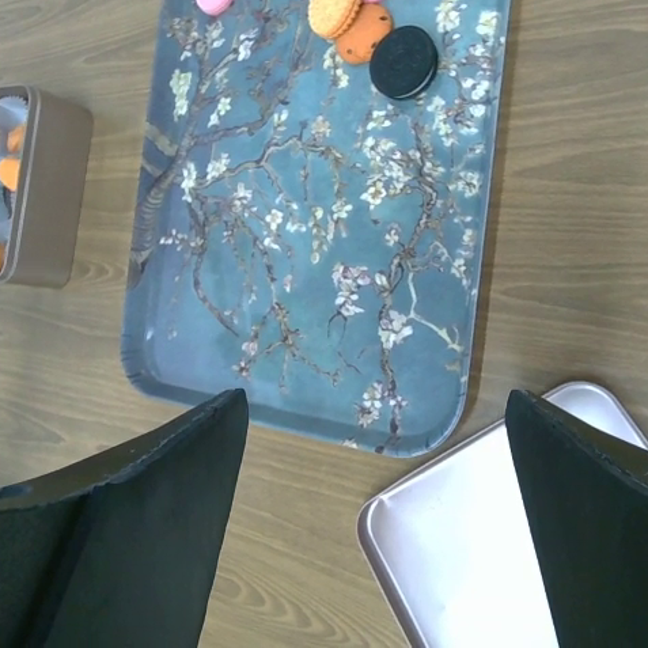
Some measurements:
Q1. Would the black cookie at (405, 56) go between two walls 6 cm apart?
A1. yep

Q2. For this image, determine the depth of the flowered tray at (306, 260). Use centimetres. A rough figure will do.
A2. 38 cm

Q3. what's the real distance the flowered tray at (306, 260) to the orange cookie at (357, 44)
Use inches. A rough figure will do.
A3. 6 in

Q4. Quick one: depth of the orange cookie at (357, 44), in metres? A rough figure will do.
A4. 0.36 m

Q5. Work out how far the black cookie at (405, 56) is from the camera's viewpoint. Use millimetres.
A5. 346 mm

